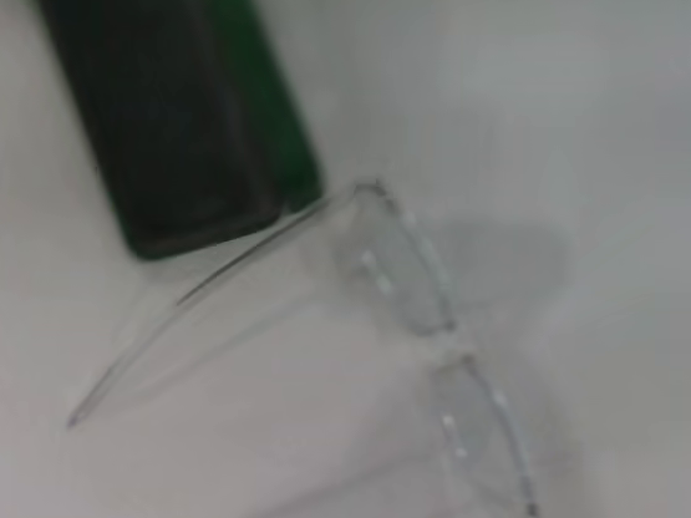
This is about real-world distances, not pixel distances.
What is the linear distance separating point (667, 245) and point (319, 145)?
0.178m

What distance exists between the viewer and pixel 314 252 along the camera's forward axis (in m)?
0.335

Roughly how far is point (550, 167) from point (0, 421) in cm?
26.6

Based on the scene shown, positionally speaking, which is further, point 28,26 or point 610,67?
point 610,67

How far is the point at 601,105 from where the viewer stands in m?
0.376

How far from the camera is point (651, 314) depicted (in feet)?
1.196

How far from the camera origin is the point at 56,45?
1.030 ft

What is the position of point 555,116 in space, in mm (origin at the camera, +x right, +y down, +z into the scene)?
(103, -70, 372)

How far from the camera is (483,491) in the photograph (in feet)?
1.098

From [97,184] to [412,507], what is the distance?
0.192 meters

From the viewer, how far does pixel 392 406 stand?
331mm

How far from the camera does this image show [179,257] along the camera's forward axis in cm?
32.0

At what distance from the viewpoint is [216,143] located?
32.3 cm

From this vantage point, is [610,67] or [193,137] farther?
[610,67]

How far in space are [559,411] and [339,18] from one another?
8.23 inches

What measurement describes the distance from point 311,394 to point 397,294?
59 mm

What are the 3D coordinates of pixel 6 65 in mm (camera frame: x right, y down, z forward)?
(-139, -80, 314)

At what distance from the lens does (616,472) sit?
1.142ft

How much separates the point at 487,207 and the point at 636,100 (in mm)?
97

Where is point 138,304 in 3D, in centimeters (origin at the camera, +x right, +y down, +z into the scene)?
(-8.5, 1.9, 31.2)

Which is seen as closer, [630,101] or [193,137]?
[193,137]
